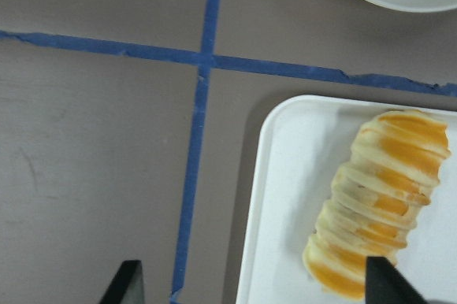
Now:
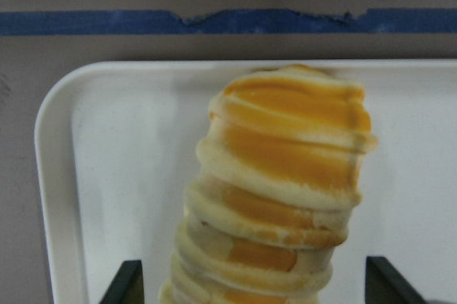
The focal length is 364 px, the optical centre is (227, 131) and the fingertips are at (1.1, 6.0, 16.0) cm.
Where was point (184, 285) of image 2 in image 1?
[343, 220]
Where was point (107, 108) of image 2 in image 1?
[298, 119]
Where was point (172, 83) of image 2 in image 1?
[337, 110]
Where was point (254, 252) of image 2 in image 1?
[388, 202]
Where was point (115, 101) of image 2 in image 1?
[303, 116]
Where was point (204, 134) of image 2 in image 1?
[352, 140]
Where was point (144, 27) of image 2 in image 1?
[326, 77]
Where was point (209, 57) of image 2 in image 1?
[362, 99]
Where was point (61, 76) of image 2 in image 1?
[285, 99]
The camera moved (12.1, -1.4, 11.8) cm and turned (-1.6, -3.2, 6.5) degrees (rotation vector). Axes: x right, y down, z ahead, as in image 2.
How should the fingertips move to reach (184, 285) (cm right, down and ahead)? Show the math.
Match in image 1: (343, 220)
Lens distortion: small
Without the rotation = (343, 220) rotated by (1.6, 3.2, -6.5) degrees = (374, 196)
Disparity in x = 374 - 184 = 190 px
Pixels from centre = 374 - 227 = 147 px
Depth = (focal length * move right - pixels from centre * move ahead) / disparity = (364 * 12.1 - 147 * 11.8) / 190 = (4404.4 - 1734.6) / 190 = 2669.8 / 190 = 14.1 cm
Right of the camera = (x - centre x) * depth / focal length = (184 - 227) * 14.1 / 364 = -1.7 cm
Down from the camera = (y - centre y) * depth / focal length = (285 - 131) * 14.1 / 364 = 6.0 cm
From the fingertips = (right, down, depth) - fingertips = (-1.7, 6.0, 14.1) - (1.1, 6.0, 16.0) = (-2.8, 0.0, -1.9) cm
Would closing now pinch that exact spot? maybe
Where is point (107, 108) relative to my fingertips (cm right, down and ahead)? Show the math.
Match in image 1: (298, 119)
Lens distortion: small
Without the rotation = (298, 119) rotated by (1.6, 3.2, -6.5) degrees = (317, 99)
Disparity in x = 317 - 107 = 210 px
Pixels from centre = 317 - 227 = 90 px
Depth = (focal length * move right - pixels from centre * move ahead) / disparity = (364 * 12.1 - 90 * 11.8) / 210 = (4404.4 - 1062) / 210 = 3342.4 / 210 = 15.9 cm
Right of the camera = (x - centre x) * depth / focal length = (107 - 227) * 15.9 / 364 = -5.2 cm
Down from the camera = (y - centre y) * depth / focal length = (108 - 131) * 15.9 / 364 = -1.0 cm
From the fingertips = (right, down, depth) - fingertips = (-5.2, -1.0, 15.9) - (1.1, 6.0, 16.0) = (-6.3, -7.0, -0.1) cm
Would closing now pinch that exact spot? no
